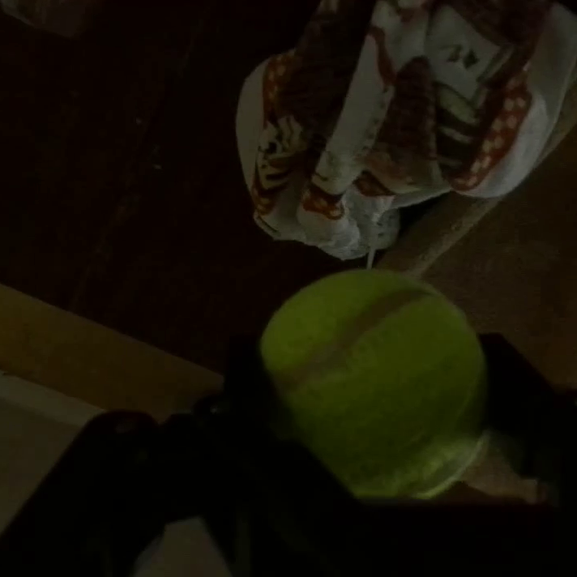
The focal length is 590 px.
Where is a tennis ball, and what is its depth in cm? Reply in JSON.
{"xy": [376, 391], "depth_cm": 13.6}
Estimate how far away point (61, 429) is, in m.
1.96
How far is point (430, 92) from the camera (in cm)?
32.4
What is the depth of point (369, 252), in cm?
47.2
